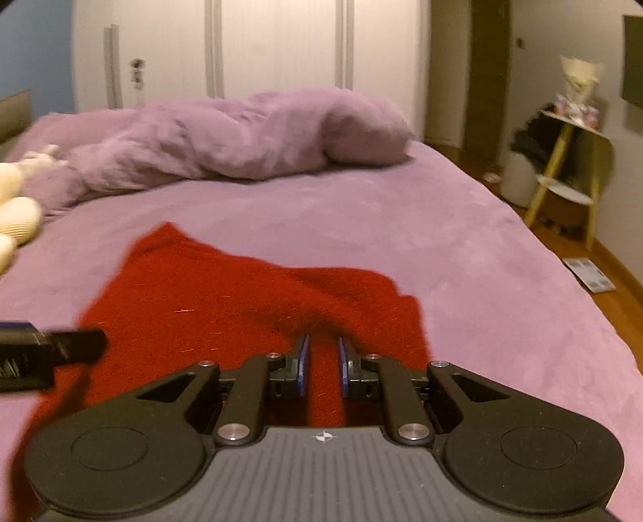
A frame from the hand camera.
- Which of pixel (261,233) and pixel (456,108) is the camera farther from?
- Probably pixel (456,108).
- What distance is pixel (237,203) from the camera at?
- 0.520 m or so.
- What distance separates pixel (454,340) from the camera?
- Roughly 0.242 m.
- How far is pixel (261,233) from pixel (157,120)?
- 0.498 m or so.
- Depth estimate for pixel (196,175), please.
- 0.648 m, roughly.
